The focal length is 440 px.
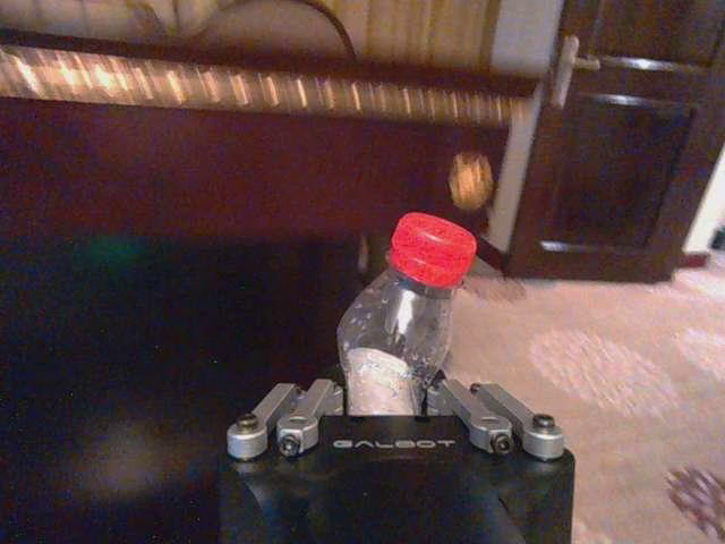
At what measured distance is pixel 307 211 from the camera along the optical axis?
1.255 ft

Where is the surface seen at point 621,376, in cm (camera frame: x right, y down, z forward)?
(84.3, 32.6, 140.1)

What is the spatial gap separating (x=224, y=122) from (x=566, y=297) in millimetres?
1891

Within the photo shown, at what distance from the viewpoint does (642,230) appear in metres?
2.030

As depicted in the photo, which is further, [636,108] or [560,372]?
[636,108]

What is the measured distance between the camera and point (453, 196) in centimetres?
40.9

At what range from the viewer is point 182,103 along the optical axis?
1.050ft

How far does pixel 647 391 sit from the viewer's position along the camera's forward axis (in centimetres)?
133.6

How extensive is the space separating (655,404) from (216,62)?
58.10 inches

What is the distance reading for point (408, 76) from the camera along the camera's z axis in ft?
1.161

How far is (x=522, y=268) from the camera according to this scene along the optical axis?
2.047 m

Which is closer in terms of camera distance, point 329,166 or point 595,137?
point 329,166

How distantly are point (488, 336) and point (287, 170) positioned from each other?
1.340m

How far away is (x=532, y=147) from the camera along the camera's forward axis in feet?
6.144

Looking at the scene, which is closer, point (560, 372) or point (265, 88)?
point (265, 88)

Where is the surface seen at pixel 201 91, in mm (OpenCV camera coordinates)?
(-113, -133, 318)

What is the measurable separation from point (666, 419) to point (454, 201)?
48.03 inches
